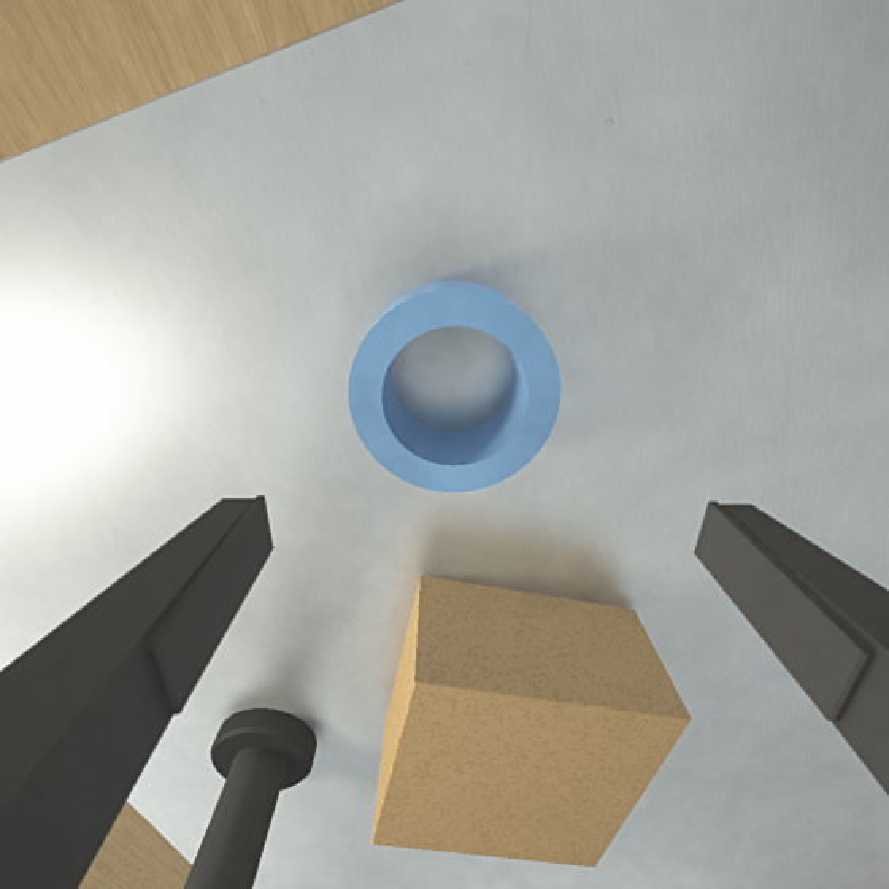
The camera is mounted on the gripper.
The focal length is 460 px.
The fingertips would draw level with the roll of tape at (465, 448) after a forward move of 0.157 m.
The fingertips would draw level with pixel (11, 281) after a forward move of 0.180 m.
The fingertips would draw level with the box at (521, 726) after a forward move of 0.095 m.
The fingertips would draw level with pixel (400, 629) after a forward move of 0.185 m.
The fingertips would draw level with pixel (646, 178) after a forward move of 0.184 m.
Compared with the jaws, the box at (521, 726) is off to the right.
